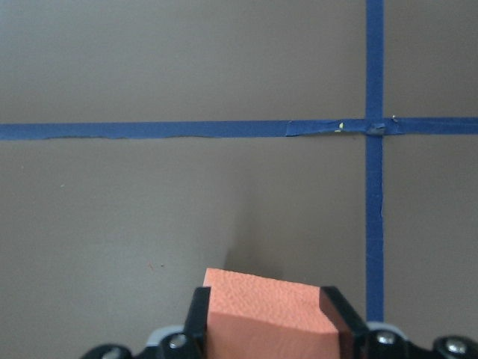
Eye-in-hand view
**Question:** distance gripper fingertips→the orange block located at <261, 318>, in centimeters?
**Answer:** 2.0 centimeters

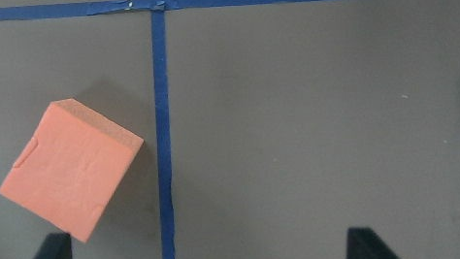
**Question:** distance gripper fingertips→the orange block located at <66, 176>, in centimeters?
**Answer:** 12.3 centimeters

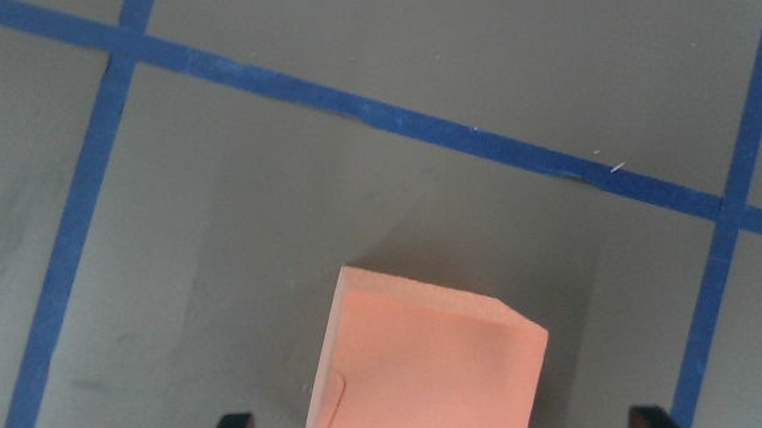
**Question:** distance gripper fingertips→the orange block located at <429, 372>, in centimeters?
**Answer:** 1.4 centimeters

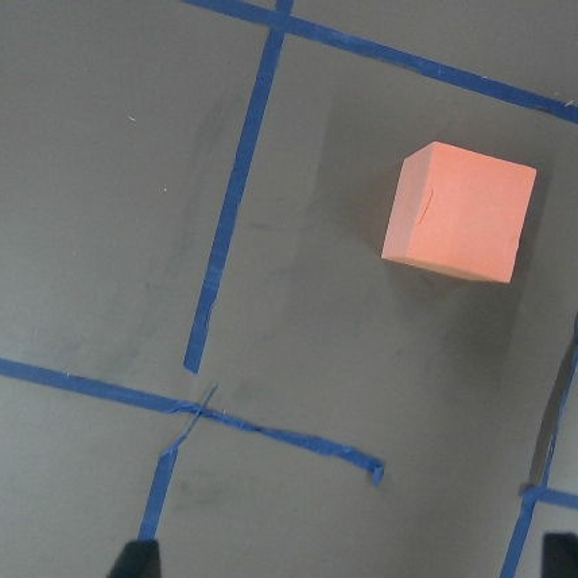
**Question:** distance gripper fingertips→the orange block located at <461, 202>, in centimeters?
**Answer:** 22.1 centimeters

